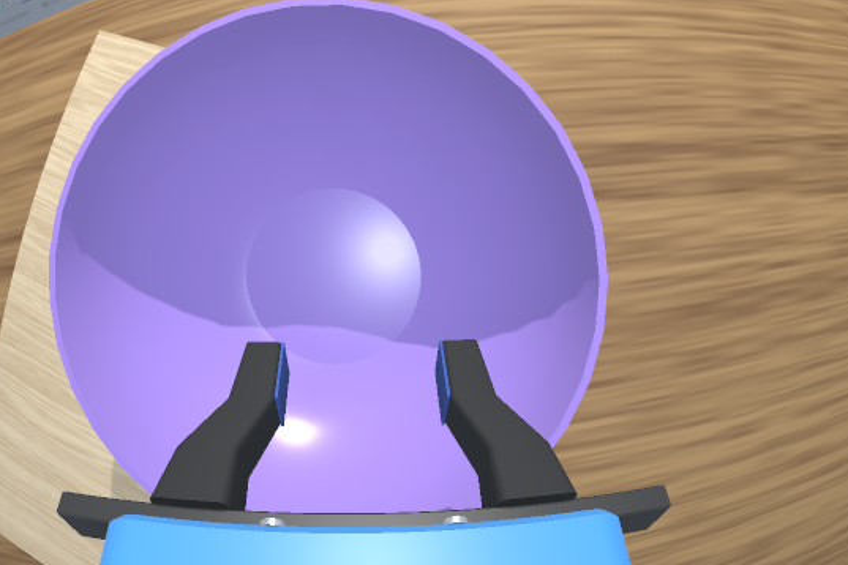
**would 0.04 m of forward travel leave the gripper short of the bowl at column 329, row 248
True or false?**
true

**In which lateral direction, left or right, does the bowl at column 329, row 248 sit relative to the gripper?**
I'm going with left.

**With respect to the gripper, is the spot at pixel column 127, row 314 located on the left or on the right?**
Confirmed: left.

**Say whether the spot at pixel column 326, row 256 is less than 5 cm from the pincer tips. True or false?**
false

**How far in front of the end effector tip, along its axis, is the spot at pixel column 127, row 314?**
Approximately 5.4 cm.

